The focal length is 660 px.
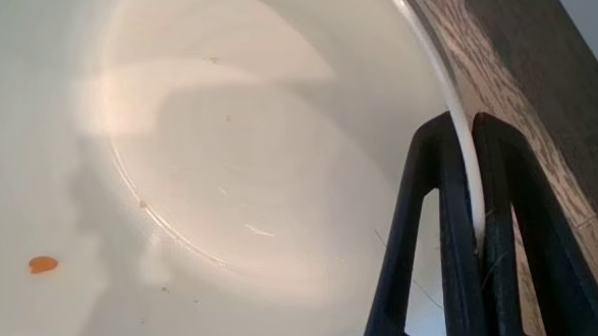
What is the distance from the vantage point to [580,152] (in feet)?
2.080

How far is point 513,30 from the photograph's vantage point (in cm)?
65.2

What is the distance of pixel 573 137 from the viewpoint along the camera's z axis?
636mm

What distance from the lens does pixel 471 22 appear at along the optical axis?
2.162 feet

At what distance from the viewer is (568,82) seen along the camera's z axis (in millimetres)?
640
